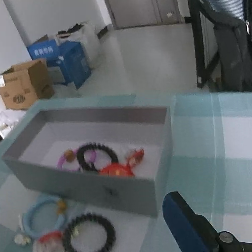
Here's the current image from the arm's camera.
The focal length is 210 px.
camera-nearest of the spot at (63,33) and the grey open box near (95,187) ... grey open box near (95,187)
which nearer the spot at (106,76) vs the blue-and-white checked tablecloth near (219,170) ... blue-and-white checked tablecloth near (219,170)
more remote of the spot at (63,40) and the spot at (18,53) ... spot at (63,40)
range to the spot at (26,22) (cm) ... 116
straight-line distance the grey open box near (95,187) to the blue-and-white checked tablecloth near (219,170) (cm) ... 14
